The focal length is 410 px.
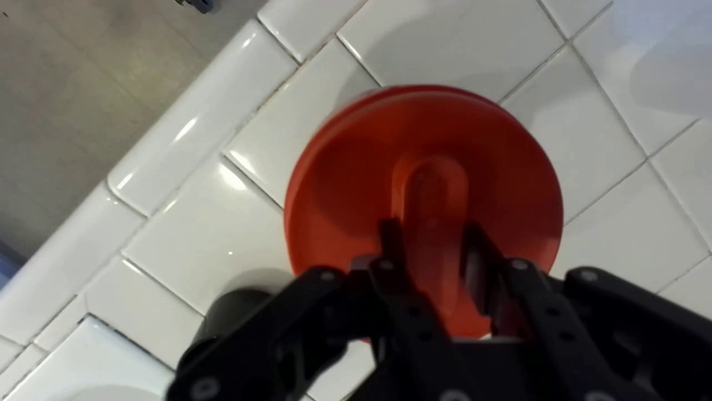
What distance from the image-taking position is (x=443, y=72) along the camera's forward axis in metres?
0.276

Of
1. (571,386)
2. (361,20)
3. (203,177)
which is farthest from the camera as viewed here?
(203,177)

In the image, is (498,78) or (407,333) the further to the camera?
(498,78)

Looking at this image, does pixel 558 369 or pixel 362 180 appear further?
pixel 362 180

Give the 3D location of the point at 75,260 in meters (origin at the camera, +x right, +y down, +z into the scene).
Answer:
(-0.210, 0.044, 0.303)

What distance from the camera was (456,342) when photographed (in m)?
0.096

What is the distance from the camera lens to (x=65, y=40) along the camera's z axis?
1.128 metres

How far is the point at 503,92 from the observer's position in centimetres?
28.3

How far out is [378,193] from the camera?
16.5cm

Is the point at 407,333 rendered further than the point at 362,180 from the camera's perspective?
No

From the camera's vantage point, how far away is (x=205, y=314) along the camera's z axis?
326mm

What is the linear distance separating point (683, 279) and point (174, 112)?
0.422 metres

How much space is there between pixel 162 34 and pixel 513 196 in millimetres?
1241

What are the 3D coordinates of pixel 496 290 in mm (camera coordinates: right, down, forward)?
(44, 28, 129)

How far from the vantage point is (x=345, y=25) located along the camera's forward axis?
0.861 ft

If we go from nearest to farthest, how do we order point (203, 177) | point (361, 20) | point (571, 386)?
point (571, 386)
point (361, 20)
point (203, 177)

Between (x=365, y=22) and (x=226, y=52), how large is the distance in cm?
9.2

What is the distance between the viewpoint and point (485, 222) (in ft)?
0.562

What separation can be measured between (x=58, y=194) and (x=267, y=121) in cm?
131.4

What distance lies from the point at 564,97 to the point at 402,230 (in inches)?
7.82

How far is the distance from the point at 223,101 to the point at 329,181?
148mm

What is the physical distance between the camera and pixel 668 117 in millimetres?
295

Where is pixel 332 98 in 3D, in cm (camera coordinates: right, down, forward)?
(-1.7, -7.0, 27.7)
